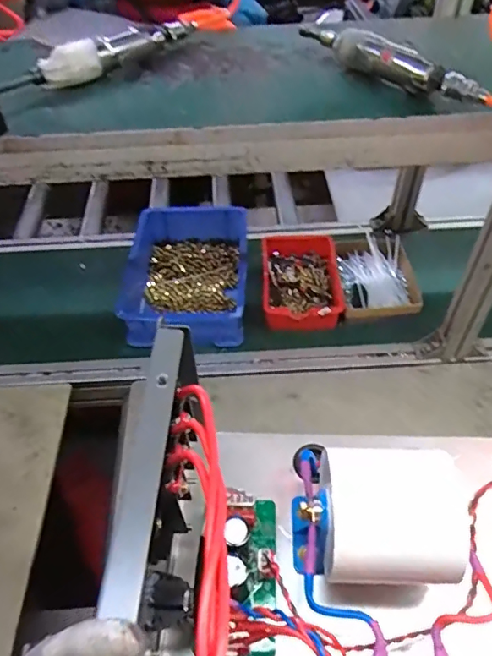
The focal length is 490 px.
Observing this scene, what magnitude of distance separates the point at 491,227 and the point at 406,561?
503 millimetres

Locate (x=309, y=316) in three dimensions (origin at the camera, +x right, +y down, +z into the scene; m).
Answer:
(0.105, -0.019, 0.816)

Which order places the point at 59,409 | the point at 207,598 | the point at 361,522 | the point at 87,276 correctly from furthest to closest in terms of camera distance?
the point at 87,276 > the point at 59,409 > the point at 361,522 > the point at 207,598

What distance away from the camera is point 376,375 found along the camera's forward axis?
0.807 meters

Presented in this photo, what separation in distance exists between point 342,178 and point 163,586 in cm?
103.9

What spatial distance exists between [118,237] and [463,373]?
2.291 ft

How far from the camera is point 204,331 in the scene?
79.8cm

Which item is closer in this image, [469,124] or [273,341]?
[469,124]

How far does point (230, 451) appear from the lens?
0.372 m

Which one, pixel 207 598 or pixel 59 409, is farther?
pixel 59 409

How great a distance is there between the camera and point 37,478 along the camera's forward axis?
69.8 cm

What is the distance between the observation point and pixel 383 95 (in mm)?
611

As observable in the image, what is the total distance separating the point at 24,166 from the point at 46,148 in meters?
0.042

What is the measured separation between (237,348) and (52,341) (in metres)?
0.321

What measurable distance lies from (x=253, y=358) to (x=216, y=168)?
0.348 m

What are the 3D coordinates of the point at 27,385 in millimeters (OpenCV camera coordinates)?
(-363, 96, 820)

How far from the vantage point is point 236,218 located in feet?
3.203

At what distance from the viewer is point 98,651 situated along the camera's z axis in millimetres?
154

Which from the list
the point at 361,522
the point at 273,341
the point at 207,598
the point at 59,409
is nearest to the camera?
the point at 207,598

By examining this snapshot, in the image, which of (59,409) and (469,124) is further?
(59,409)

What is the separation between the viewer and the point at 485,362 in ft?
2.680

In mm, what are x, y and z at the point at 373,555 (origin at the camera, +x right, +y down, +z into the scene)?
(67, 121, 262)

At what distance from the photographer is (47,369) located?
2.751 feet
